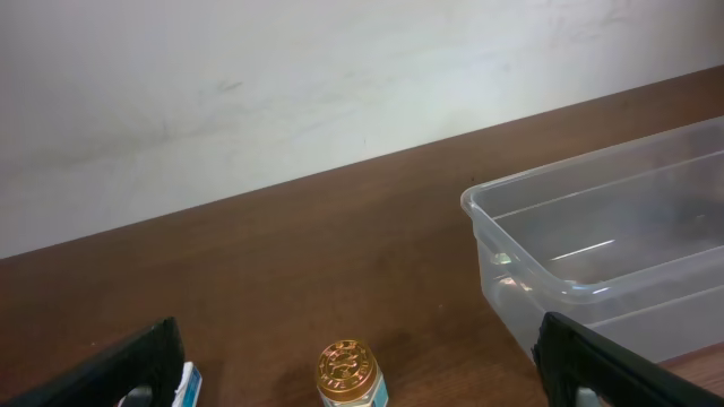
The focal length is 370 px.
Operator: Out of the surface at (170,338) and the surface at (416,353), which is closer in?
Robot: The surface at (170,338)
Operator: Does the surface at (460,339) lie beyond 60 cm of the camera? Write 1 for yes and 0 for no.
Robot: 0
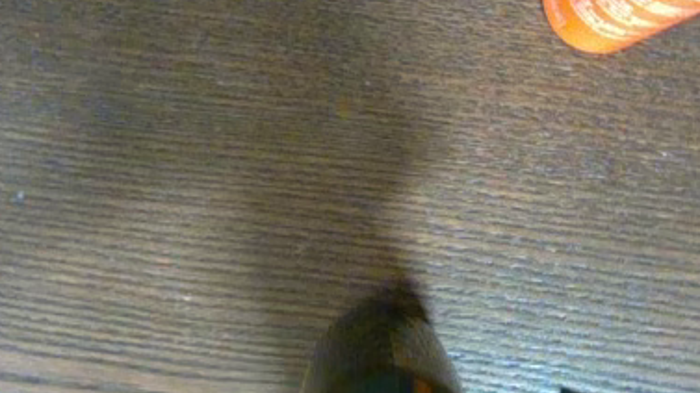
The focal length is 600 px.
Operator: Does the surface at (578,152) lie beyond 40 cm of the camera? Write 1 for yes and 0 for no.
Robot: 0
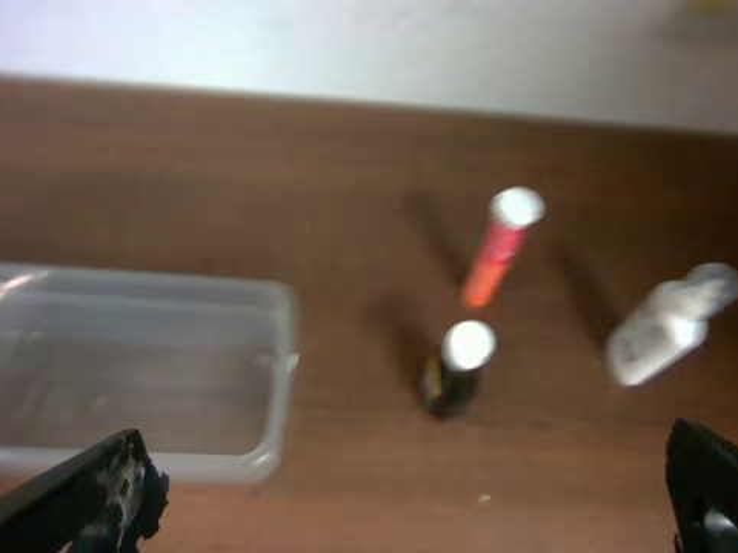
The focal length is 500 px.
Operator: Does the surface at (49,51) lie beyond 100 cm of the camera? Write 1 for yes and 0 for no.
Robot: 0
